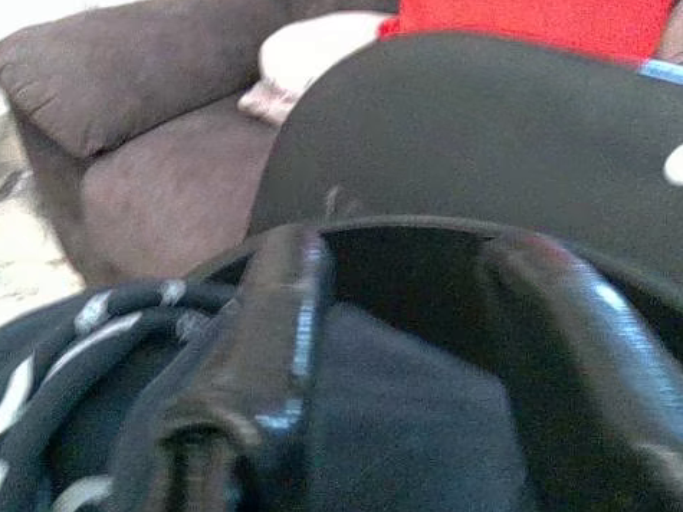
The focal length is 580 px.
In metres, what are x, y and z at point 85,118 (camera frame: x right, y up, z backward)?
(-0.378, 0.202, -0.821)

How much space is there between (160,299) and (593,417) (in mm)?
138

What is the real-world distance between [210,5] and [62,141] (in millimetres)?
364

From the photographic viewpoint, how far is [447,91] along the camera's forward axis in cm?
41.3

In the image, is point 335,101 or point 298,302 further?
point 335,101

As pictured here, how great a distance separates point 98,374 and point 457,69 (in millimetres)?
345

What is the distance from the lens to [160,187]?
80.3 cm

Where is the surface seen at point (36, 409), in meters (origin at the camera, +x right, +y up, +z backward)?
(-0.073, -0.036, -0.136)

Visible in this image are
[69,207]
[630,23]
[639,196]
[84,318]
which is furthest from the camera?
[69,207]

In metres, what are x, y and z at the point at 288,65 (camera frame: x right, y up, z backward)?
(-0.077, 0.274, -0.812)

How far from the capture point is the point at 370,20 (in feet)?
2.722

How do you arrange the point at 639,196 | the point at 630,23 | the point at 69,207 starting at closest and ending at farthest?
the point at 639,196 → the point at 630,23 → the point at 69,207

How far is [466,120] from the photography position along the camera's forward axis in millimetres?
405

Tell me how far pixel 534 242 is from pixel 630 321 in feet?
0.074

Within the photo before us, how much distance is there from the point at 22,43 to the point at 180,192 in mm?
361

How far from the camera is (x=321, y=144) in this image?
1.477 ft

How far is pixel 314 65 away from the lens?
0.785 meters

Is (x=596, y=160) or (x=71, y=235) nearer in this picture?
(x=596, y=160)

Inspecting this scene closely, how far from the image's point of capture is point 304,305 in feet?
0.240

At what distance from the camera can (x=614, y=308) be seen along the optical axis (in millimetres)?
74

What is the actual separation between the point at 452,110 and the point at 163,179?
0.520 metres

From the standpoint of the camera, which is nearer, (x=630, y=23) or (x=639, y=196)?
(x=639, y=196)

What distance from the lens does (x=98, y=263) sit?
1005 millimetres
